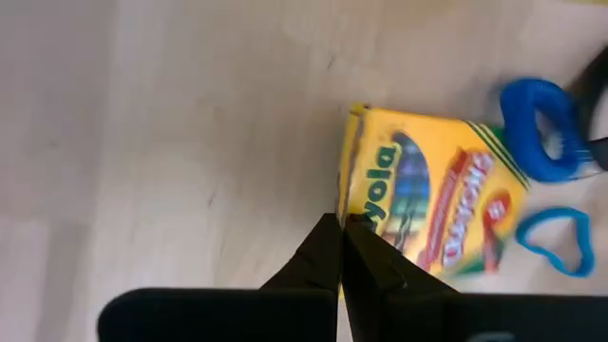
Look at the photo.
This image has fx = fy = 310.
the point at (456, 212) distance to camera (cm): 13
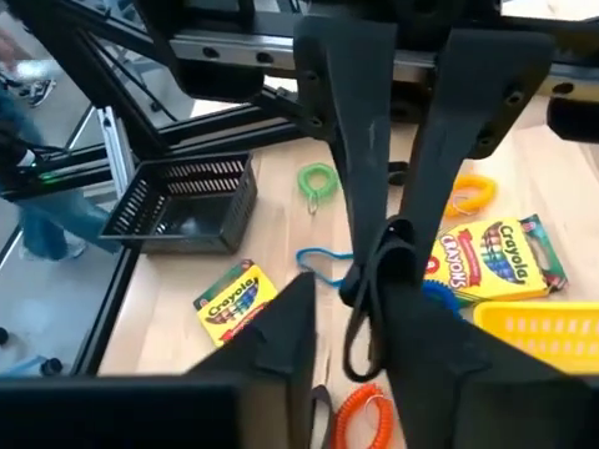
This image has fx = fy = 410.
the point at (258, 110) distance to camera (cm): 53
